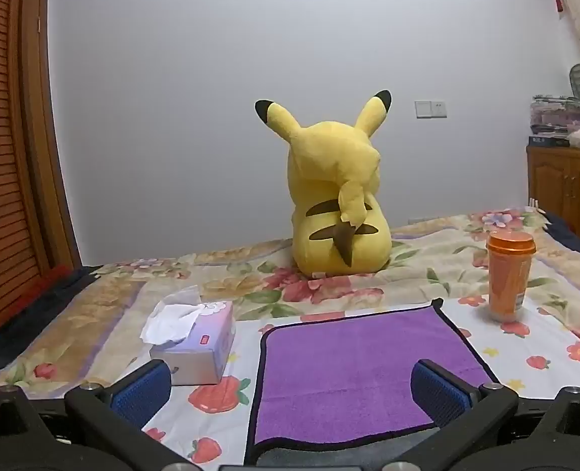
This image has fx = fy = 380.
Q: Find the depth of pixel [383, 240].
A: 0.856 m
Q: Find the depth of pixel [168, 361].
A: 0.457 m
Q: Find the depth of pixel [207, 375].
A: 0.460 m
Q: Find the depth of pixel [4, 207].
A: 0.731 m
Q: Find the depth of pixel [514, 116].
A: 1.755 m
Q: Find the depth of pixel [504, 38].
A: 1.650 m
